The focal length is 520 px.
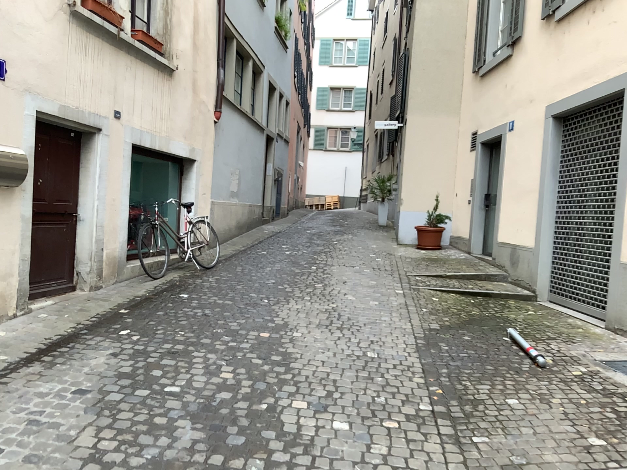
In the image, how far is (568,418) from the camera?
124 inches

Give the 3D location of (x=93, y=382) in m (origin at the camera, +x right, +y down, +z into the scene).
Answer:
(-1.37, 0.94, 3.35)

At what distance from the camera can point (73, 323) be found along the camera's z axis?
4484 millimetres

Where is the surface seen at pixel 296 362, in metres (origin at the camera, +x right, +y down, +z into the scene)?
(-0.09, 0.96, 3.95)

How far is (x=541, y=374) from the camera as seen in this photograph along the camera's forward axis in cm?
385

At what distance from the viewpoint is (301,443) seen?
2.80 m

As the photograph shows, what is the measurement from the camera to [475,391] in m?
3.56

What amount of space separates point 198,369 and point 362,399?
3.80 feet

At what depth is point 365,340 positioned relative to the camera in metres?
4.55

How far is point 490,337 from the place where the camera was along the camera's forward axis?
475 centimetres

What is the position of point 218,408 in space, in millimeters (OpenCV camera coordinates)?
(-537, 1030, 3113)

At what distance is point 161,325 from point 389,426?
7.65ft

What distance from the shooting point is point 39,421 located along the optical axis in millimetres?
2832

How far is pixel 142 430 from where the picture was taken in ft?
9.20
